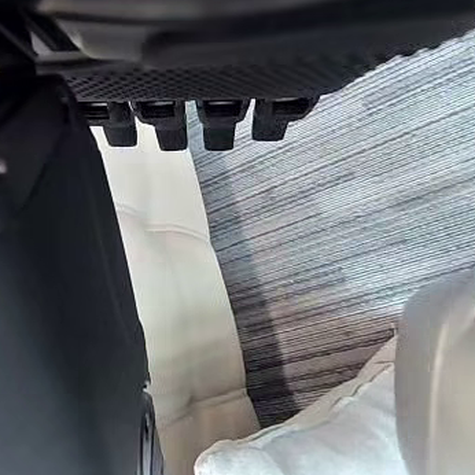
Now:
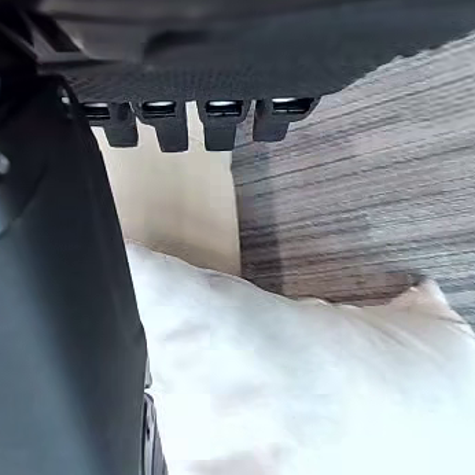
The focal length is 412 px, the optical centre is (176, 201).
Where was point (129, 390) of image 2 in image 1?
on the gripper
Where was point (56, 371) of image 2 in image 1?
on the gripper
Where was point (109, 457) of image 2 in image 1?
on the gripper
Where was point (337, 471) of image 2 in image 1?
out of view
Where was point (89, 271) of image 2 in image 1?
on the gripper
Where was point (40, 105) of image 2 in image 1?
on the gripper
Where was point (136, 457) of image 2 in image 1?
on the gripper
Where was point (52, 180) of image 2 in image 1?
on the gripper
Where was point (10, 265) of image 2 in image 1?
on the gripper
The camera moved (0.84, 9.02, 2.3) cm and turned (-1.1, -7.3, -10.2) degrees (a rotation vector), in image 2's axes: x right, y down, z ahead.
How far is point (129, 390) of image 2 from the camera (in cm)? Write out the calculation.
Match in image 1: it moves with the camera, so can't triangulate
Depth by eye: about 7.5 cm
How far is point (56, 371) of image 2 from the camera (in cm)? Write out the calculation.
Match in image 1: it moves with the camera, so can't triangulate
Depth by eye: about 5.7 cm
